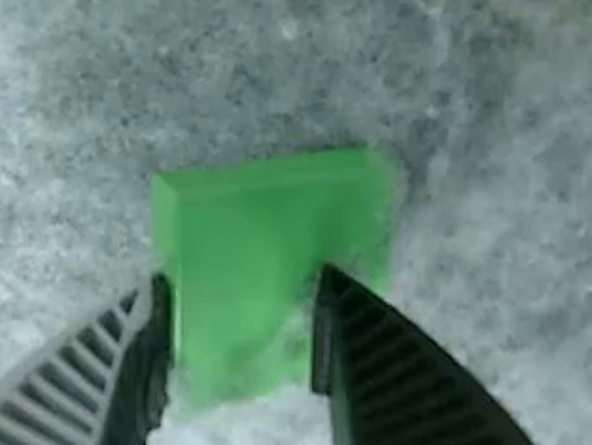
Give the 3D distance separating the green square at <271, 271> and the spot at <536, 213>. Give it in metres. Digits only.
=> 0.041
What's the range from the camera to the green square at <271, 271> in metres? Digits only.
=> 0.127
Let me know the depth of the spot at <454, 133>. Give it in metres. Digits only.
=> 0.125
